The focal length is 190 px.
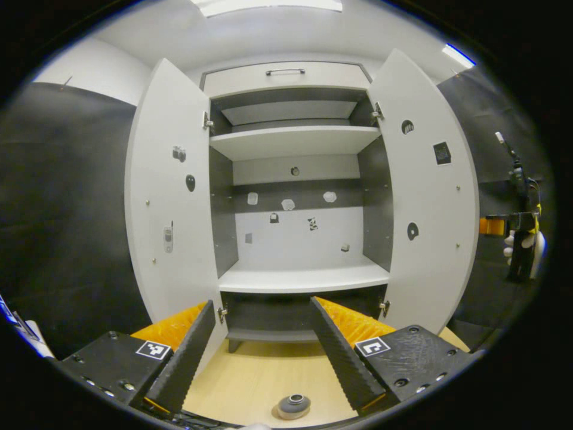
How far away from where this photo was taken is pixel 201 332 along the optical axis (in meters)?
0.100

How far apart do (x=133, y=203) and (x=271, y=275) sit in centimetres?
43.0

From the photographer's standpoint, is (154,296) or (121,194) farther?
(121,194)

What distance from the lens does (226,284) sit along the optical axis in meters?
0.443

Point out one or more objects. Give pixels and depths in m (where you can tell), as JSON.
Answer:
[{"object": "metal handle", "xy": [285, 71]}, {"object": "cabinet", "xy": [293, 179], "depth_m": 0.688}, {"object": "pale wooden tabletop", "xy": [252, 376]}, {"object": "coaster", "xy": [280, 413]}]

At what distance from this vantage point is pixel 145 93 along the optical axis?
17.3 centimetres

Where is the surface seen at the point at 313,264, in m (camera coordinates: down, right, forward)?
(0.216, 0.108, 0.708)

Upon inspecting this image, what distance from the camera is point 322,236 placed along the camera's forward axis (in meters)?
0.701

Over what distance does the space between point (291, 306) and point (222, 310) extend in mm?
304

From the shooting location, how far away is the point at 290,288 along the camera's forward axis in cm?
42.7

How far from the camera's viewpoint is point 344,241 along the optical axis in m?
0.703

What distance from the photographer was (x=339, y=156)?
0.681m

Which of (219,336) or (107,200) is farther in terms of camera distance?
(107,200)

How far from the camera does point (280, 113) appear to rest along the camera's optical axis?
1.906ft

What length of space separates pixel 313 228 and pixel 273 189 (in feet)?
0.717

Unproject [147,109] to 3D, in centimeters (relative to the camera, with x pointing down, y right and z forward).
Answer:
(-18.7, -20.4, 18.8)

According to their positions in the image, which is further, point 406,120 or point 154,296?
point 406,120

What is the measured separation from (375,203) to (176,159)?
553 mm
